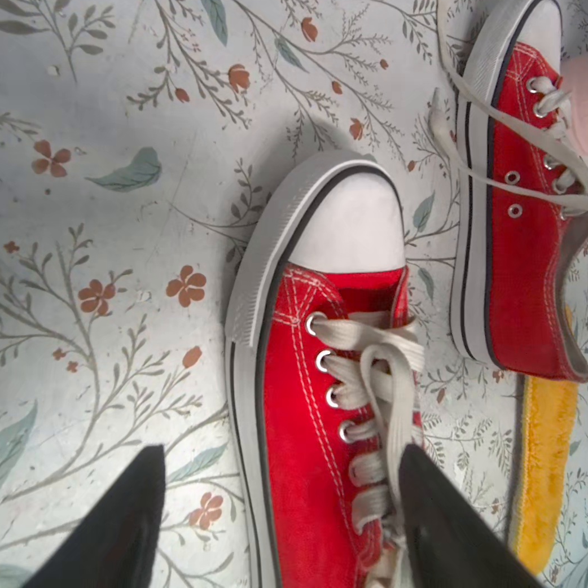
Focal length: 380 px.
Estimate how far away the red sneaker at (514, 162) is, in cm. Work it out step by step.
True size ≈ 23.2 cm
Endpoints: (499, 3), (536, 374)
Apparent size = √((536 - 499)² + (374 - 3)²) = 373 px
Distance = focal length × true size / apparent size = 380 × 23.2 / 373 = 23.6 cm
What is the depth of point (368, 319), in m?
0.16
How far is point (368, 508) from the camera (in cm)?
15.3
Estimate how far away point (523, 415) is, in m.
0.33
